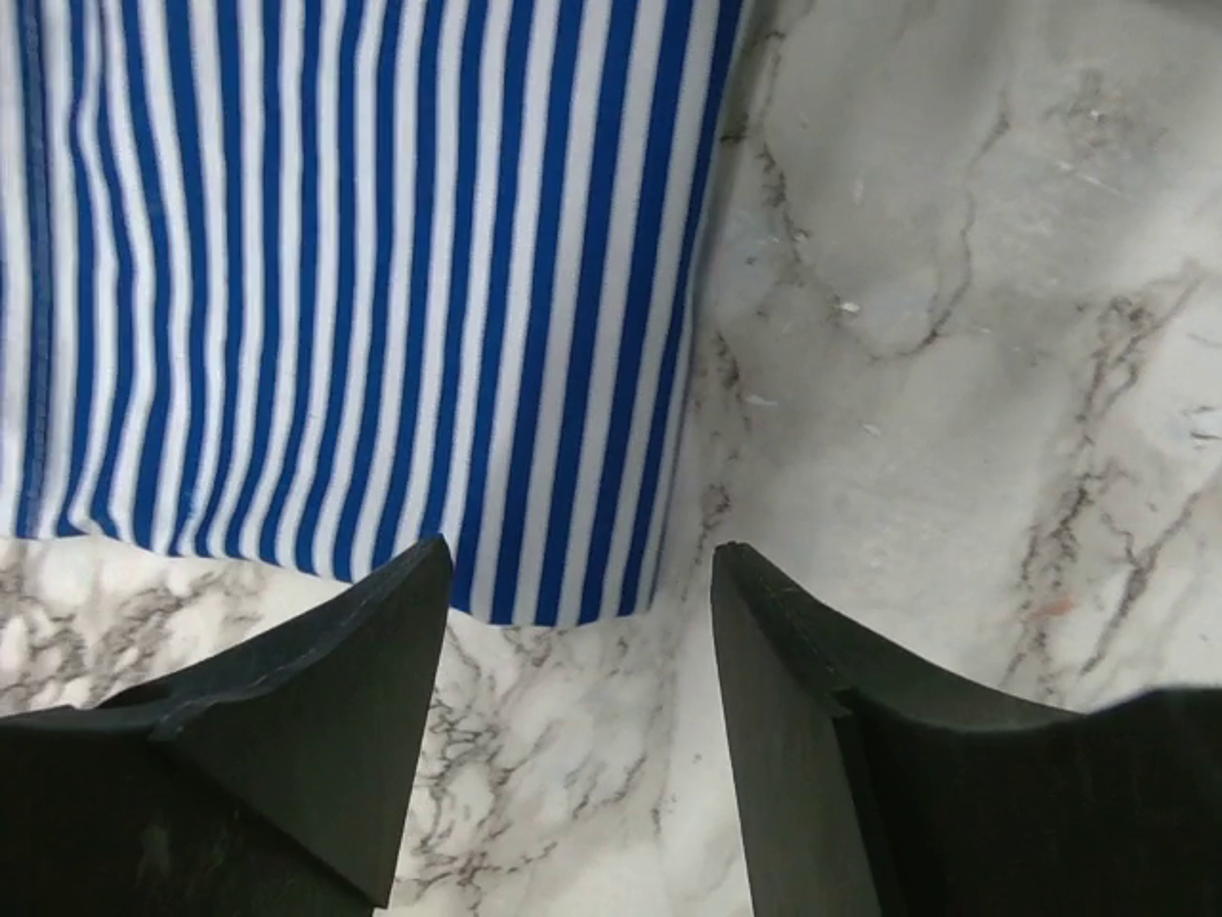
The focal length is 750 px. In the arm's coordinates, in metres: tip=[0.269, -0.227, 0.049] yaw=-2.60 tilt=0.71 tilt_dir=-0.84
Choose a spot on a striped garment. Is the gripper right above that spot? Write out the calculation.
Striped garment: pixel (365, 287)
Spot straight below the gripper: (613, 519)
Offset right in the picture: about -0.058 m
Offset up in the picture: about 0.056 m
Picture right, in the arm's axes = (cos(yaw), sin(yaw)) = (cos(-2.60), sin(-2.60)) = (-0.857, -0.516)
Picture up, in the arm's axes = (-sin(yaw), cos(yaw)) = (0.516, -0.857)
Move = offset right * picture right + offset up * picture up = -0.058 * (-0.857, -0.516) + 0.056 * (0.516, -0.857) = (0.079, -0.018) m
Goal = tip + move = (0.269, -0.227) + (0.079, -0.018) = (0.348, -0.245) m
Distance to move = sqrt(0.079^2 + (-0.018)^2) = 0.081 m
Lined up (within 0.02 m)? 0.081 >= 0.02, so no
